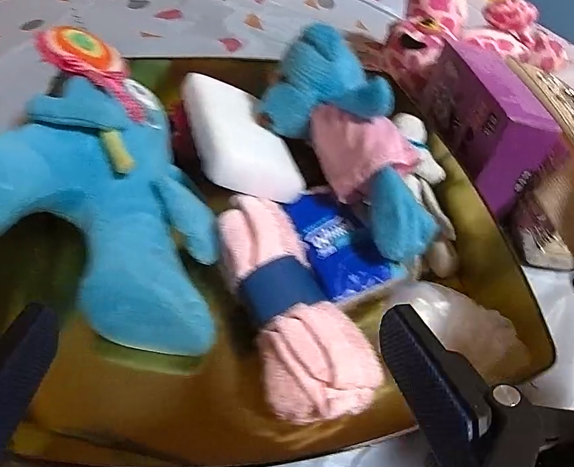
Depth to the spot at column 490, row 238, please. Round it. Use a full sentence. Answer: The distance from the camera to the spot at column 490, row 238 is 24 centimetres.
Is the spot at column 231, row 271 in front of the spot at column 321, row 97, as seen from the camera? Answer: yes
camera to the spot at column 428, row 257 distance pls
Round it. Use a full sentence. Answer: The camera depth at the spot at column 428, row 257 is 26 centimetres.
